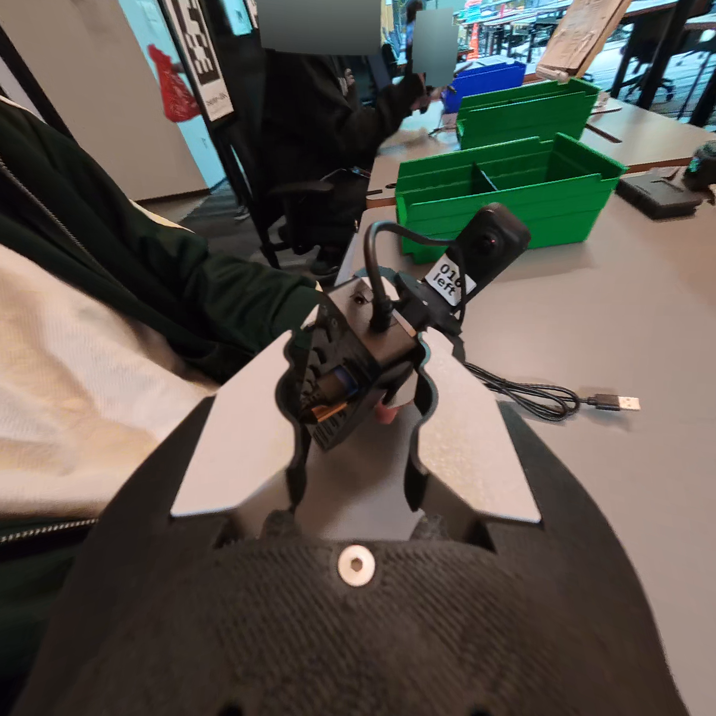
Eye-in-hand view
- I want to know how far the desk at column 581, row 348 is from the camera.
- About 0.335 meters
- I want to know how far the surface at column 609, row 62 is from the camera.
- About 4.283 meters
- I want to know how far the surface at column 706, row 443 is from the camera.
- About 0.249 meters
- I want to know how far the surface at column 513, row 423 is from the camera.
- About 0.083 meters
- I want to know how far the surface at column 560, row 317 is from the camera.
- About 0.371 meters
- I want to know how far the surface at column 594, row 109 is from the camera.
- About 0.909 meters
